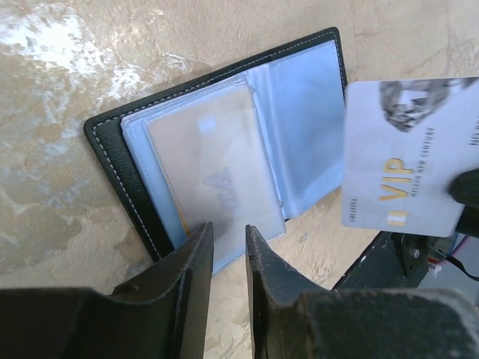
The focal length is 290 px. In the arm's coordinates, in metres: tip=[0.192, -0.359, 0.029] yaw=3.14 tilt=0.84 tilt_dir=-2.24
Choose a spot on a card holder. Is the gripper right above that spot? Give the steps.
Card holder: pixel (280, 97)
Where the gripper would land: (219, 224)
Gap right in the image ≈ 0.038 m
Gap up in the image ≈ 0.066 m
Image right, in the arm's axes = (cos(yaw), sin(yaw)) = (cos(3.14), sin(3.14)) = (-1.000, 0.002)
Image up, in the arm's axes = (-sin(yaw), cos(yaw)) = (-0.002, -1.000)
Move = gap right × image right + gap up × image up = 0.038 × (-1.000, 0.002) + 0.066 × (-0.002, -1.000) = (-0.038, -0.066) m
Goal = tip + move = (0.192, -0.359) + (-0.038, -0.066) = (0.154, -0.425) m
Length of the move = √((-0.038)² + (-0.066)²) = 0.076 m
Lined up (within 0.02 m)? 0.076 ≥ 0.02, so no
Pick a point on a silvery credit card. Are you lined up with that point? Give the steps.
Silvery credit card: pixel (412, 134)
Where the gripper would land: (219, 224)
Gap right in the image ≈ 0.050 m
Gap up in the image ≈ 0.049 m
Image right, in the arm's axes = (cos(yaw), sin(yaw)) = (cos(3.14), sin(3.14)) = (-1.000, 0.002)
Image up, in the arm's axes = (-sin(yaw), cos(yaw)) = (-0.002, -1.000)
Move = gap right × image right + gap up × image up = 0.050 × (-1.000, 0.002) + 0.049 × (-0.002, -1.000) = (-0.050, -0.049) m
Goal = tip + move = (0.192, -0.359) + (-0.050, -0.049) = (0.142, -0.408) m
Length of the move = √((-0.050)² + (-0.049)²) = 0.070 m
Lined up (within 0.02 m)? 0.070 ≥ 0.02, so no
